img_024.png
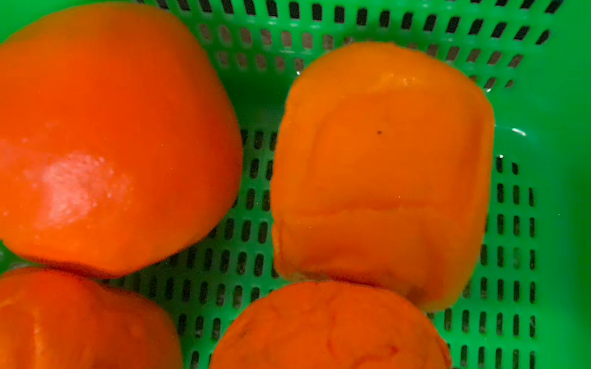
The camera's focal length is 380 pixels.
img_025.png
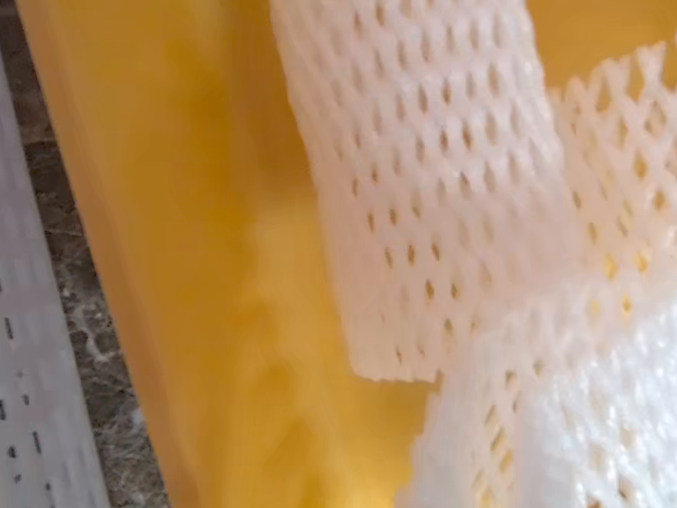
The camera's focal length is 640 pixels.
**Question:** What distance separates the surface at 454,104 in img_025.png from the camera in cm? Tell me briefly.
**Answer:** The camera is 13.1 centimeters from the surface at 454,104 in img_025.png.

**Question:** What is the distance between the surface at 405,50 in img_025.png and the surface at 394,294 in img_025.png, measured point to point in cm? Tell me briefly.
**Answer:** The distance is about 4.7 centimeters.

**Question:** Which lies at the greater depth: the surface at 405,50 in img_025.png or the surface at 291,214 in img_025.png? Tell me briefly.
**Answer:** The farther one is the surface at 291,214 in img_025.png.

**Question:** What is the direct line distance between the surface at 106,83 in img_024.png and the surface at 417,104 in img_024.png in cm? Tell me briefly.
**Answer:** Straight line: 7.4 centimeters.

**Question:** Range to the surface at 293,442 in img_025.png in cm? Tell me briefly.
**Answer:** Depth: 17.0 centimeters.

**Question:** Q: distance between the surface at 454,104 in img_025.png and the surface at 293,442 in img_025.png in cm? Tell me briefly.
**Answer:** roughly 9.0 centimeters

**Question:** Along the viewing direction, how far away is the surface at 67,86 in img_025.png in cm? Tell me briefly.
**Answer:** 12.5 centimeters, roughly.

